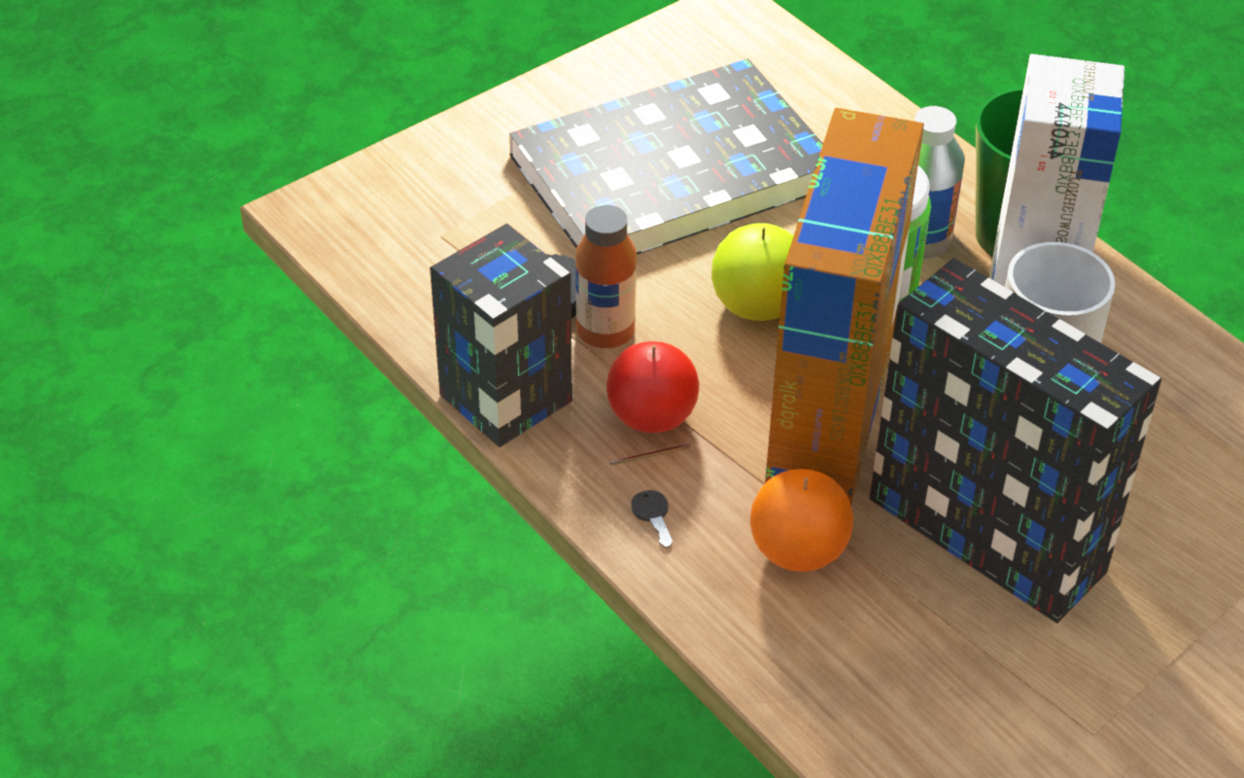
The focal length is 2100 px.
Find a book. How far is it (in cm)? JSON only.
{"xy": [673, 157], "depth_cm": 165.9}
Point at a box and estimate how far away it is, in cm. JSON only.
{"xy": [1009, 437], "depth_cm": 130.6}
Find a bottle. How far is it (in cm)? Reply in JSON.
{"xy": [605, 279], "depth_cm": 149.6}
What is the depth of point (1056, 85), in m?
1.433
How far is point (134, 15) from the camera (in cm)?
287.7
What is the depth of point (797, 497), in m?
1.368
